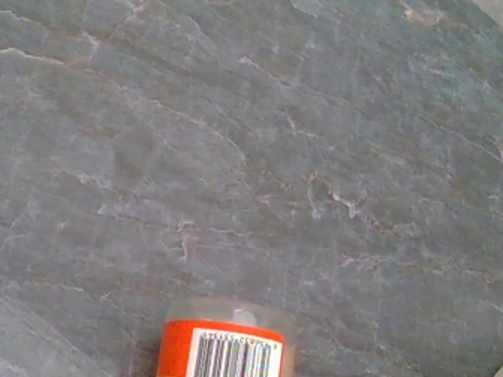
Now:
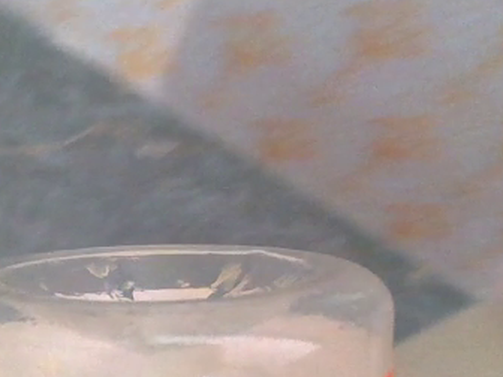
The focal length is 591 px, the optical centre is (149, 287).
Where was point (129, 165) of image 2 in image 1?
[394, 27]
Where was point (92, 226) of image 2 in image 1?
[349, 91]
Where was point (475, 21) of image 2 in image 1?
out of view
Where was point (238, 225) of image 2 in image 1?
out of view
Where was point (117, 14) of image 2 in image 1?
out of view
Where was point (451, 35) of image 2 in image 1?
out of view
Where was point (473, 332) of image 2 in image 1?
out of view
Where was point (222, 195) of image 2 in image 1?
[494, 82]
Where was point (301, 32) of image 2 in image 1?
out of view
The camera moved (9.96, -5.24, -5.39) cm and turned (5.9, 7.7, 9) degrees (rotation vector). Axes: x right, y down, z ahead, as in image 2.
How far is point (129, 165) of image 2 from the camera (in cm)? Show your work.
Same point in image 1: (394, 27)
Lens distortion: small
Without the rotation = (394, 27) rotated by (-5.9, -7.7, -9) degrees = (263, 79)
Shift in x = 263 - 129 = 134 px
Pixels from centre = 263 - 149 = 114 px
Depth = (focal length · move right - pixels from centre · move ahead) / shift = (591 · 9.96 - 114 · (-5.39)) / 134 = (5886.36 - (-614.46)) / 134 = 6500.82 / 134 = 48.5 cm
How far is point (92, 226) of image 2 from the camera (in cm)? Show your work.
Same point in image 1: (349, 91)
Lens distortion: small
Without the rotation = (349, 91) rotated by (-5.9, -7.7, -9) degrees = (234, 141)
Shift in x = 234 - 92 = 142 px
Pixels from centre = 234 - 149 = 85 px
Depth = (focal length · move right - pixels from centre · move ahead) / shift = (591 · 9.96 - 85 · (-5.39)) / 142 = (5886.36 - (-458.15)) / 142 = 6344.51 / 142 = 44.7 cm
